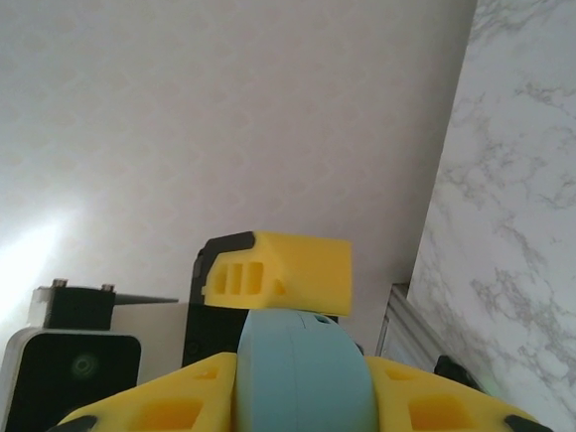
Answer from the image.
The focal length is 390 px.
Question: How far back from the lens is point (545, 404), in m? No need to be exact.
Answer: 0.40 m

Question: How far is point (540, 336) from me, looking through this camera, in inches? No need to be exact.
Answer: 16 in

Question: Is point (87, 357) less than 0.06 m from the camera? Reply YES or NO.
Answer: NO

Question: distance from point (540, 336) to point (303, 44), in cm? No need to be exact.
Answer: 52 cm

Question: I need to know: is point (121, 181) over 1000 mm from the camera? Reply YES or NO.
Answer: NO

